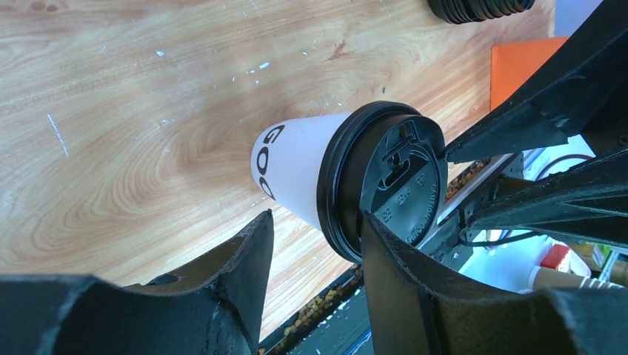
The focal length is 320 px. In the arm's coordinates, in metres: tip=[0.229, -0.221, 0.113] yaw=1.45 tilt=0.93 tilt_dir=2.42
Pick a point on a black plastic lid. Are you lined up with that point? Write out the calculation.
Black plastic lid: pixel (382, 177)
Where the gripper would land, going straight down: (316, 217)
Error right in the picture ≈ 0.027 m
Error up in the picture ≈ 0.018 m
Picture right, in the arm's axes = (cos(yaw), sin(yaw)) = (cos(1.45), sin(1.45)) = (0.121, 0.993)
Picture up, in the arm's axes = (-sin(yaw), cos(yaw)) = (-0.993, 0.121)
Move = error right × picture right + error up × picture up = 0.027 × (0.121, 0.993) + 0.018 × (-0.993, 0.121) = (-0.015, 0.029) m
Goal = tip + move = (0.229, -0.221) + (-0.015, 0.029) = (0.214, -0.192) m
Distance to move = √((-0.015)² + 0.029²) = 0.033 m
Lined up (within 0.02 m)? 0.033 ≥ 0.02, so no
